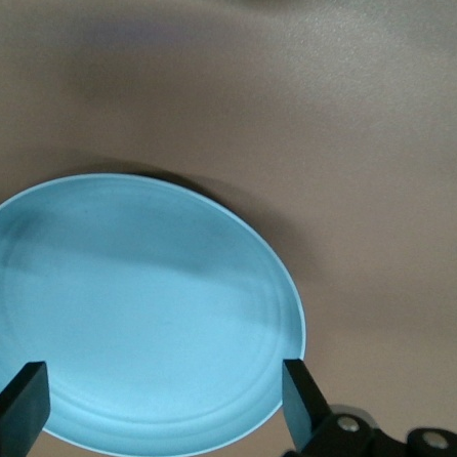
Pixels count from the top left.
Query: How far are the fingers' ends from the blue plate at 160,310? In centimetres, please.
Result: Estimated at 7.5 cm.
